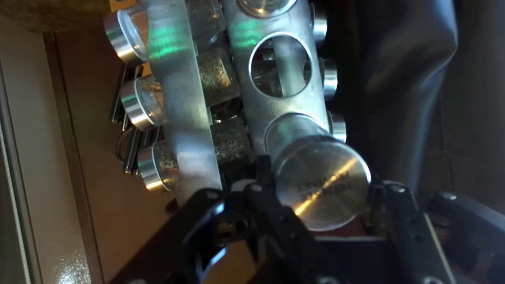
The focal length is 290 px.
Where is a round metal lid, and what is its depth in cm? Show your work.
Location: (323, 178)
Endpoints: (286, 147), (357, 213)
Size in the image = sqrt((357 - 286)^2 + (213 - 147)^2) = 97 px
Real size ≈ 4.6 cm
Distance from the camera = focal length * real size / size in the image = 290 * 4.6 / 97 = 13.8 cm
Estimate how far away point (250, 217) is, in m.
0.116
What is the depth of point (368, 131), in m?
0.332
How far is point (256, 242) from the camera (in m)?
0.109
